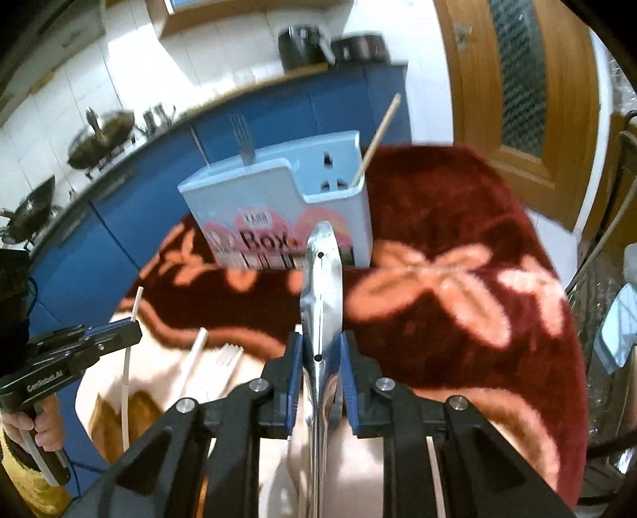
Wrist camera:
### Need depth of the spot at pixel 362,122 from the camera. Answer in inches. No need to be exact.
I'd say 40 in.

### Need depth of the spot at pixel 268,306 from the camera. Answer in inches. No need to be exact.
I'd say 9 in.

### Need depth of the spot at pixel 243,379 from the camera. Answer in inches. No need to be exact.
I'd say 7 in.

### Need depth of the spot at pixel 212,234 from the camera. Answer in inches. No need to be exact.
I'd say 10 in.

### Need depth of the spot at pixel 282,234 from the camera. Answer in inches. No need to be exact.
I'd say 9 in.

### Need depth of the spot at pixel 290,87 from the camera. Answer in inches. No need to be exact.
I'd say 27 in.

